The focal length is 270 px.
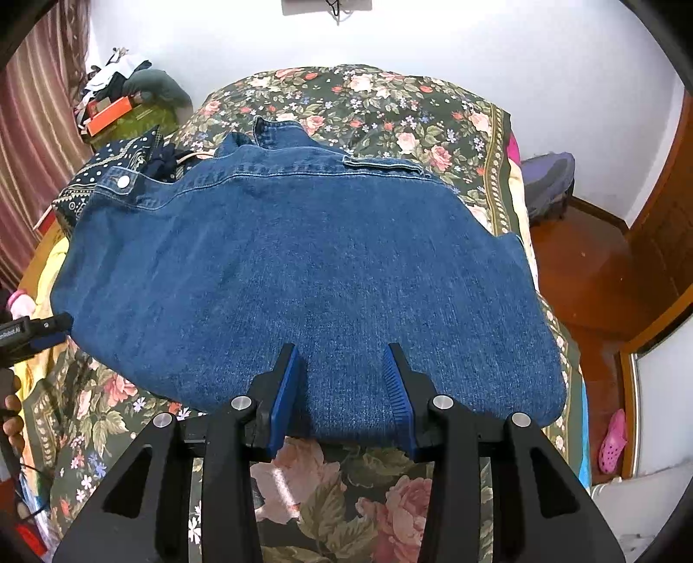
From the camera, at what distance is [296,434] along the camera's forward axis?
0.109 meters

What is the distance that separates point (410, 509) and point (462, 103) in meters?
0.631

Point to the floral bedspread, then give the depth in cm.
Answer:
(390,99), 42.1 cm

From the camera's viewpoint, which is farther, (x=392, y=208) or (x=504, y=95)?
(x=504, y=95)

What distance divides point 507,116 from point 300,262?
0.632 metres

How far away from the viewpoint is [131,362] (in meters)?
0.143

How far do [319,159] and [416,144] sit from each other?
1.031 ft

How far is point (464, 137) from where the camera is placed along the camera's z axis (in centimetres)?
42.9

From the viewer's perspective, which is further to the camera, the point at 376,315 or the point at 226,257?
the point at 226,257

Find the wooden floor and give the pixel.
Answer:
[579, 260]

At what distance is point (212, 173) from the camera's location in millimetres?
229

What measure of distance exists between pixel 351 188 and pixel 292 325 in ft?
0.411

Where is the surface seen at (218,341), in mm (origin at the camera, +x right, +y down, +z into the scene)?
(-67, 30, 138)

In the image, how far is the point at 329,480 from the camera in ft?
0.343

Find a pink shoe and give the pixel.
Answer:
(613, 441)

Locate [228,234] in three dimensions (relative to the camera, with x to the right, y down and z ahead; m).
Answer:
(-0.083, -0.040, 0.188)

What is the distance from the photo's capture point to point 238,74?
3.347 feet

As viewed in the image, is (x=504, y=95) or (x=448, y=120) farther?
(x=504, y=95)

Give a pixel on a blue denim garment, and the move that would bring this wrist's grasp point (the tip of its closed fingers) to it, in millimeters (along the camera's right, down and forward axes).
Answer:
[304, 269], offset (-22, -47, 32)

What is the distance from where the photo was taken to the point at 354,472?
0.354 ft

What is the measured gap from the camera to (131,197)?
242 mm
